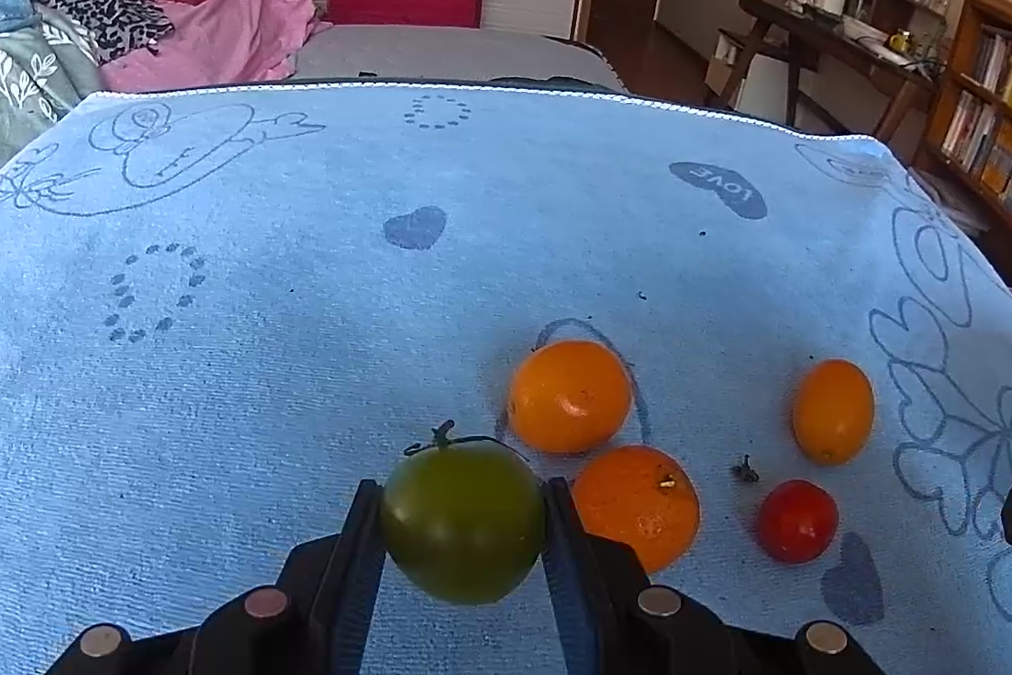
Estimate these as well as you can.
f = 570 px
the green tomato located at (461, 526) - width	35mm
the green tomato located at (461, 526) depth	101mm
